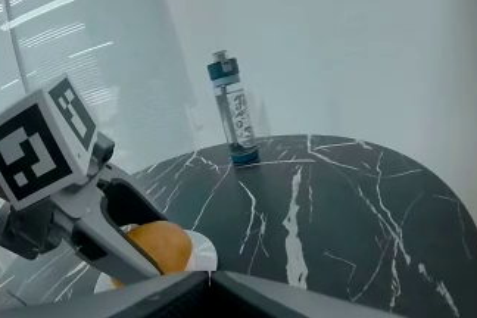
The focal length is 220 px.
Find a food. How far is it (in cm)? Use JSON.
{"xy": [167, 245], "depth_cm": 20.7}
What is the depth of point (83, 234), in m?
0.15
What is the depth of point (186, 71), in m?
1.40
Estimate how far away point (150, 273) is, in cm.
17.2
